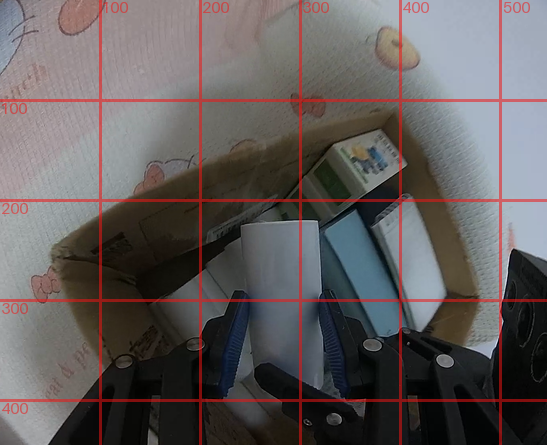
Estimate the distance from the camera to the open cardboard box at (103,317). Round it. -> Approximately 0.10 m
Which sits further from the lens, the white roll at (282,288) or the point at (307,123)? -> The point at (307,123)
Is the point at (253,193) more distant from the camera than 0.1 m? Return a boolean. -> True
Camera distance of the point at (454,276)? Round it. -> Approximately 0.22 m
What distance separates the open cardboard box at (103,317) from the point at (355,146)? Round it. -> Approximately 0.21 m
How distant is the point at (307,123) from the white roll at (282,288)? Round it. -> Approximately 0.25 m
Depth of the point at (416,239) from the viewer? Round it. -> Approximately 0.22 m
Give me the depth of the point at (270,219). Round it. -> Approximately 0.25 m
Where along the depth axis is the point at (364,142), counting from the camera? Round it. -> Approximately 0.20 m
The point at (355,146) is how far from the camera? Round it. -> Approximately 0.19 m
